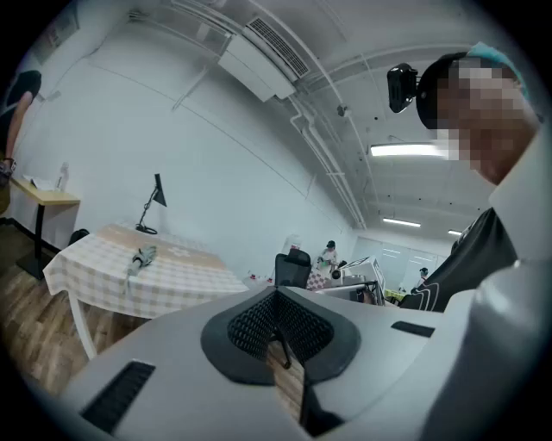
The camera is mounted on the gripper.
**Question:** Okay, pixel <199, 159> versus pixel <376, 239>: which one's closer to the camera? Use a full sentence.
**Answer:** For pixel <199, 159> versus pixel <376, 239>, closer to the camera is pixel <199, 159>.

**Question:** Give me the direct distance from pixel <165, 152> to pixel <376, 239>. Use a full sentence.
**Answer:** Measured in 3D, the distance from pixel <165, 152> to pixel <376, 239> is 6.06 m.

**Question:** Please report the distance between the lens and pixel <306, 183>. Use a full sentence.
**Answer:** The distance between the lens and pixel <306, 183> is 2.60 m.

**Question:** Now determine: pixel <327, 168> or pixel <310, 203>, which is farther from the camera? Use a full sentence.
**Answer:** Of the two, pixel <327, 168> and pixel <310, 203>, the farther is pixel <310, 203>.

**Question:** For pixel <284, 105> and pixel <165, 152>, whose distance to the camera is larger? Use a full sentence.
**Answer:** Of pixel <284, 105> and pixel <165, 152>, the one sitting further away is pixel <284, 105>.

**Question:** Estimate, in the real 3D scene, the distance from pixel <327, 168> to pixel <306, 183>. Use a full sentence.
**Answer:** The 3D distance between pixel <327, 168> and pixel <306, 183> comes to 0.52 m.

